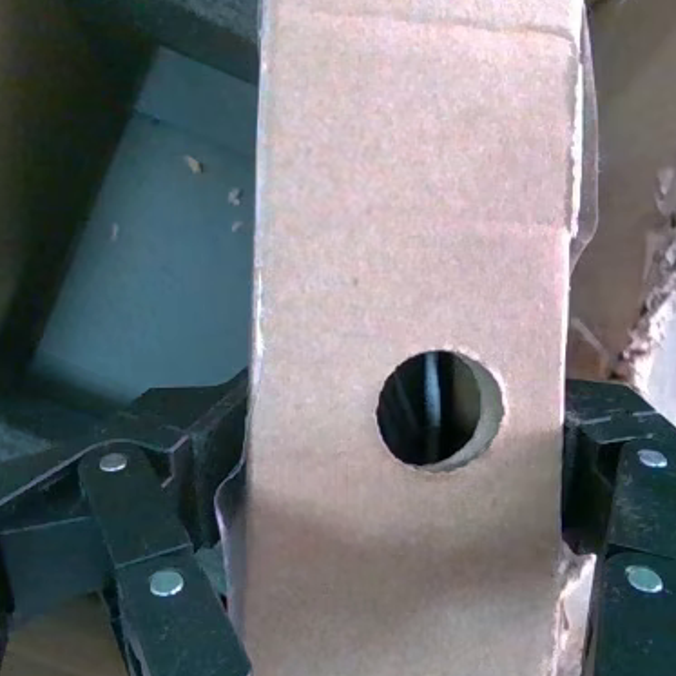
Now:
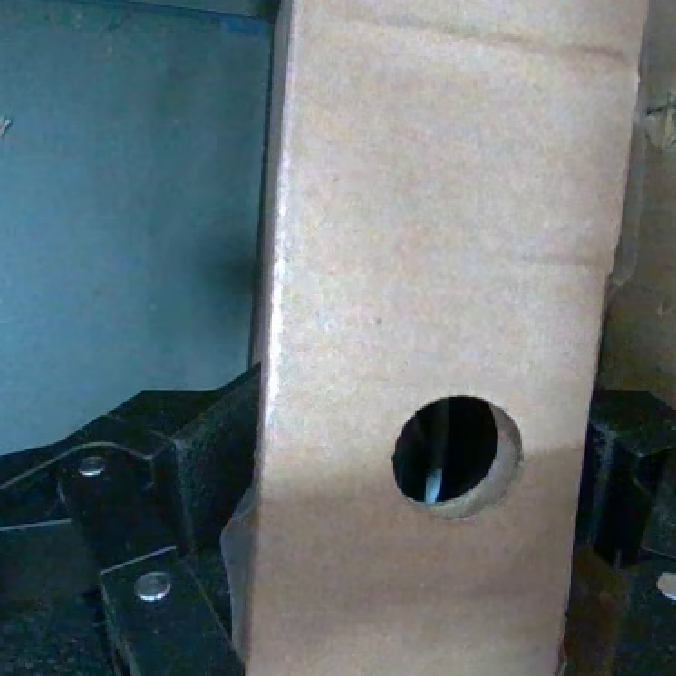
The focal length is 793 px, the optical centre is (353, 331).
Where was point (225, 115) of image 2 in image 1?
hidden
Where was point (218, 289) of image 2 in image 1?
hidden
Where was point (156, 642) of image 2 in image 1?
on the gripper
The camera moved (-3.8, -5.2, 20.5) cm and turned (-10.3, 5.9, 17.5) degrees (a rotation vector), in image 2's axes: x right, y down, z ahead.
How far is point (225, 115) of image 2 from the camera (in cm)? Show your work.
Match in image 1: hidden, so can't triangulate
Depth ≈ 25.0 cm
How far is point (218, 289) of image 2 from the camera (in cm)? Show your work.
Match in image 1: hidden, so can't triangulate
Depth ≈ 26.2 cm
